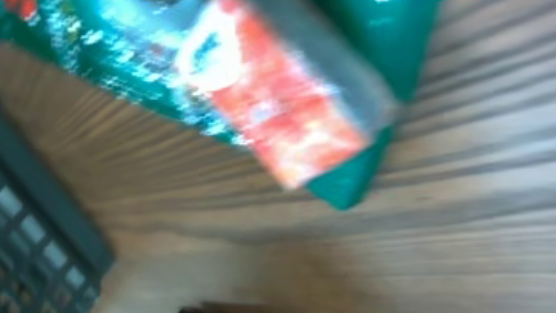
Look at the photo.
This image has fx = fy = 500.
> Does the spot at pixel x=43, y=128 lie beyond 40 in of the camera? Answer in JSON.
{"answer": false}
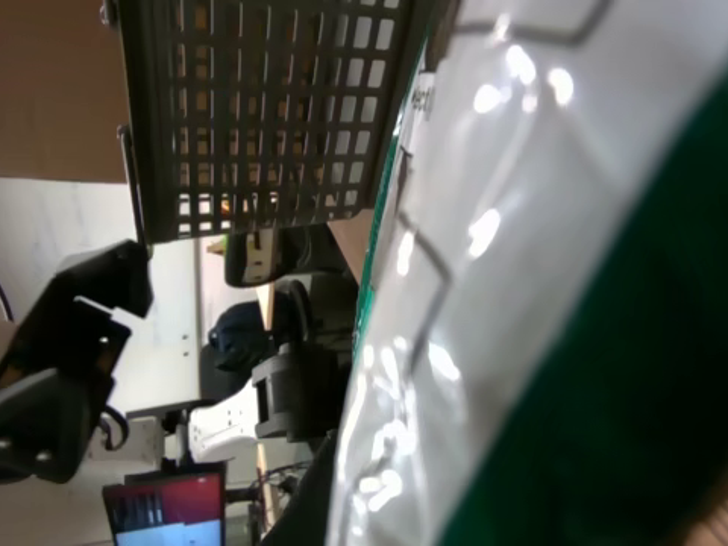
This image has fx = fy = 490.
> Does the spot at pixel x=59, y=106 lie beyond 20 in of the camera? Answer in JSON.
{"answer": true}
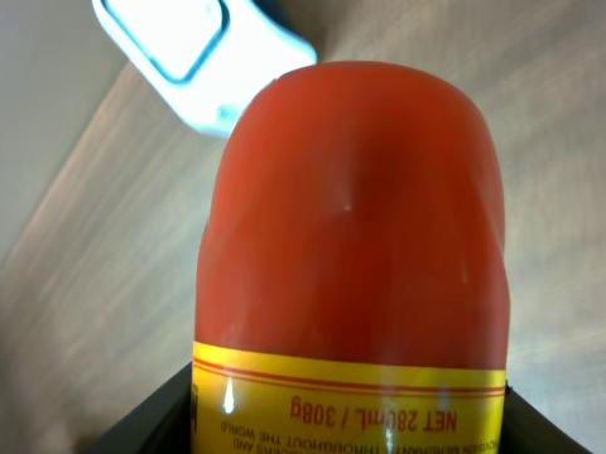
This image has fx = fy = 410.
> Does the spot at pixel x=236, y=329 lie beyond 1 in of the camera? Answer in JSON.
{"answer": true}
